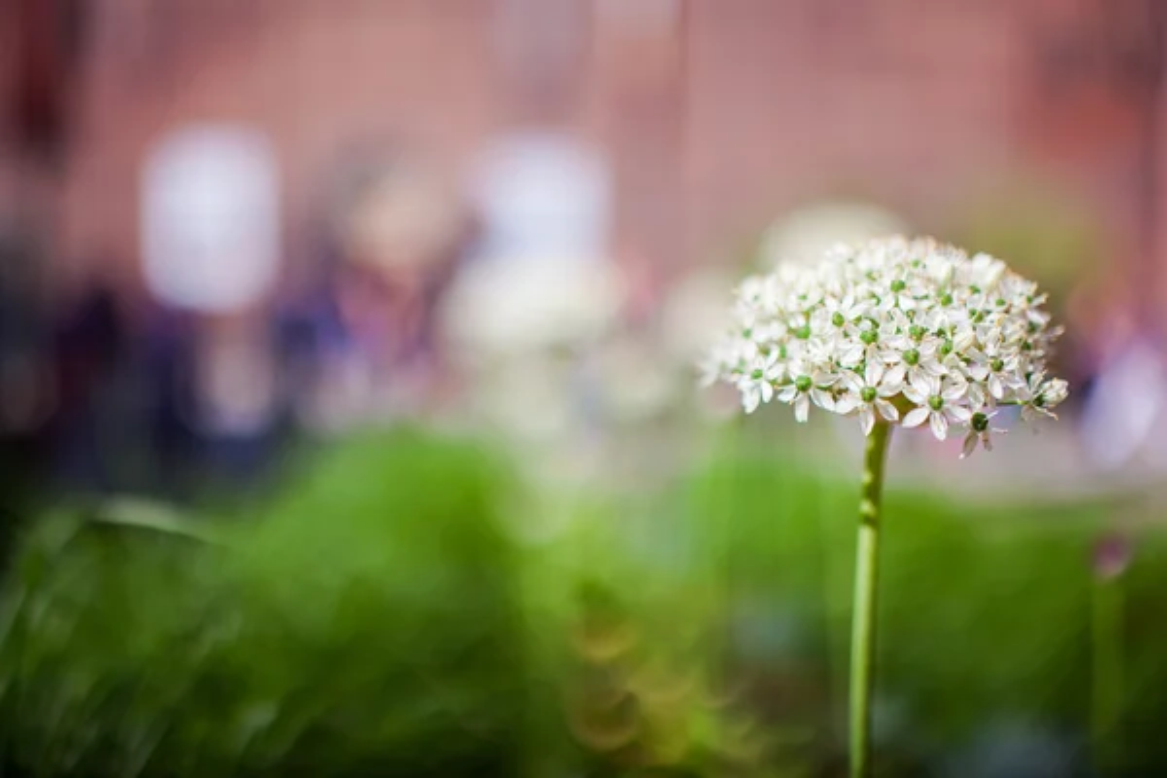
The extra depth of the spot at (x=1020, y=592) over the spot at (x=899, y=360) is 166 millimeters.
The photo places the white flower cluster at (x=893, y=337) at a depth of 373 millimeters.
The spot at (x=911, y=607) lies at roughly 534 millimeters from the camera.
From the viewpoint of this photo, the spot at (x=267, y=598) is 513 millimeters away.
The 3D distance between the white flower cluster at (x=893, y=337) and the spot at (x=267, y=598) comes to 227 millimeters.
